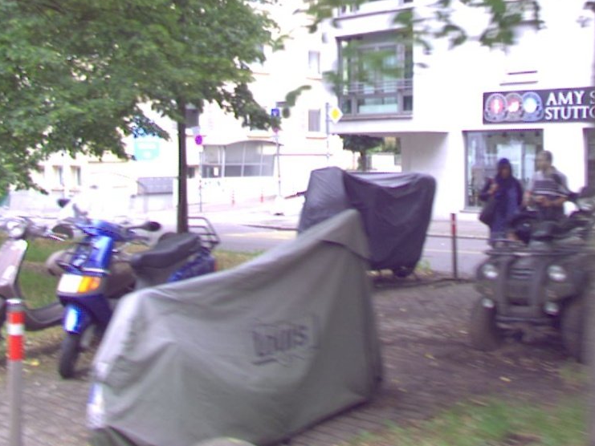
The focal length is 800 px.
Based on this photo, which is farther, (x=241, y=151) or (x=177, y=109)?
(x=241, y=151)

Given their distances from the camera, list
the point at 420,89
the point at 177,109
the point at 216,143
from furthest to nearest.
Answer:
the point at 216,143 → the point at 420,89 → the point at 177,109

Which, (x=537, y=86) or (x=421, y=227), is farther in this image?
(x=537, y=86)

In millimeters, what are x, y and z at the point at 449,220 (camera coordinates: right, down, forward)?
(1903, -34, 9895)

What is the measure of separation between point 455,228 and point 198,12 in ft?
17.7

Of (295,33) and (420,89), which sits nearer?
(295,33)

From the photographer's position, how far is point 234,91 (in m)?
12.2

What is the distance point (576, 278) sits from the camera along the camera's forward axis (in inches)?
217

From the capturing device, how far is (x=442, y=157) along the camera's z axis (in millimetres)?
21197

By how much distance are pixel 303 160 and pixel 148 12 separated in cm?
2548

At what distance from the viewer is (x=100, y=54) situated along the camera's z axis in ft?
28.6

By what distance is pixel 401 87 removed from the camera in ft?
68.5

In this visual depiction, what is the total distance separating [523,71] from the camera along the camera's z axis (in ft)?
64.0

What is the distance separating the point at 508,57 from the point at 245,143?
17.8 m

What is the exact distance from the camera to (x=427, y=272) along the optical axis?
1075 cm

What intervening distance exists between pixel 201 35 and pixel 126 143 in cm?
503

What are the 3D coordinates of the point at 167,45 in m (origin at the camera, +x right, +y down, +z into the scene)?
(-1.50, -2.02, 9.29)

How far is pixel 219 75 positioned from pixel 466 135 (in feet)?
39.9

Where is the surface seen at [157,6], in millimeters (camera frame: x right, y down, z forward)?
(-1841, -2828, 10636)

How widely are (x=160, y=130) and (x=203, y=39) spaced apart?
2611 millimetres

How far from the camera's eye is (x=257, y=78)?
32.8 ft

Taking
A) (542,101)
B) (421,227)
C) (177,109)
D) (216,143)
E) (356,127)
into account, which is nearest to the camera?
(421,227)

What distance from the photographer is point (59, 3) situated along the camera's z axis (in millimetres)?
9535
